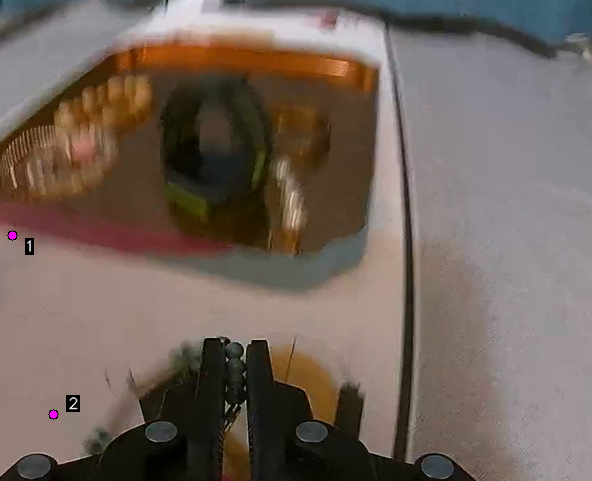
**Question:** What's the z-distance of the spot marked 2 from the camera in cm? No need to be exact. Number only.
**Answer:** 12

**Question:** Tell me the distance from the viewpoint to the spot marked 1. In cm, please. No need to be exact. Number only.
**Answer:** 18

